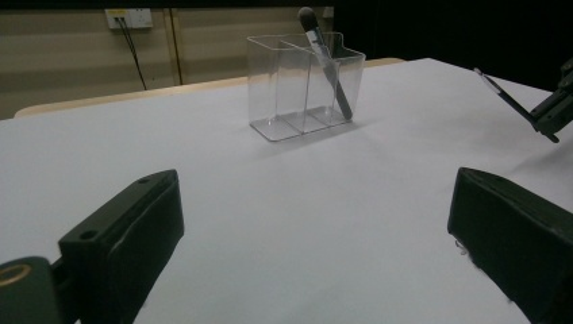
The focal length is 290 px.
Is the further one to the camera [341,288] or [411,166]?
[411,166]

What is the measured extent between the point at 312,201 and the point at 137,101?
29.7cm

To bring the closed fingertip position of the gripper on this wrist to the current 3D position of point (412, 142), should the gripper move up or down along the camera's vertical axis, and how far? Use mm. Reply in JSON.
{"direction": "up", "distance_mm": 31}

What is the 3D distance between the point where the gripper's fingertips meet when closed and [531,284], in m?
0.070

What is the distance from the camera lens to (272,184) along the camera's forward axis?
0.872 ft

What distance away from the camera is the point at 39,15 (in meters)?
1.065

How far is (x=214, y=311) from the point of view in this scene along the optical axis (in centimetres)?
16.6

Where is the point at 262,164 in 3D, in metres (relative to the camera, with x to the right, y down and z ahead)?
(-0.024, 0.002, 0.293)

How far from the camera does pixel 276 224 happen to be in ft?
0.738

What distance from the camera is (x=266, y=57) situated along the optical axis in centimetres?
28.5

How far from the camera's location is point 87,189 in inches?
9.68

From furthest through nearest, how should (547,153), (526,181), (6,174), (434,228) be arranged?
(547,153), (526,181), (6,174), (434,228)

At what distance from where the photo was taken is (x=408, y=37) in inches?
51.58

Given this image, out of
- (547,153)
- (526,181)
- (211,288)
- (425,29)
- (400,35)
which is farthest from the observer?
(400,35)

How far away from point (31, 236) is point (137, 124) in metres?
0.173

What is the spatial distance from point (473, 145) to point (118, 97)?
51.2 centimetres

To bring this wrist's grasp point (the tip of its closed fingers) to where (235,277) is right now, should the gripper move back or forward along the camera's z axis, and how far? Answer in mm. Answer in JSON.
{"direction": "forward", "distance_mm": 72}

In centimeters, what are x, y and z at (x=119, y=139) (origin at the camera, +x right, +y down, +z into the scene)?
(-18.1, -2.4, 31.6)

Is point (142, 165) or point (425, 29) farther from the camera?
point (425, 29)

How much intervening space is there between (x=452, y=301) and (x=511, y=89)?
516mm

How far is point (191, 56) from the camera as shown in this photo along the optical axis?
57.54 inches

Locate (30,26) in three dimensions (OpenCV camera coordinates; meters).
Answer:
(-0.936, -0.495, 1.063)

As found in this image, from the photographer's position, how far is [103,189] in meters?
0.247

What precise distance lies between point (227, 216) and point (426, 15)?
1325 mm

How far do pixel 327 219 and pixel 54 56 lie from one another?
1.386 m

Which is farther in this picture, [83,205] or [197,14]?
[197,14]

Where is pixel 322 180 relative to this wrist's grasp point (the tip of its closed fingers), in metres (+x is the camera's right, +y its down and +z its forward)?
(0.023, 0.010, 0.162)
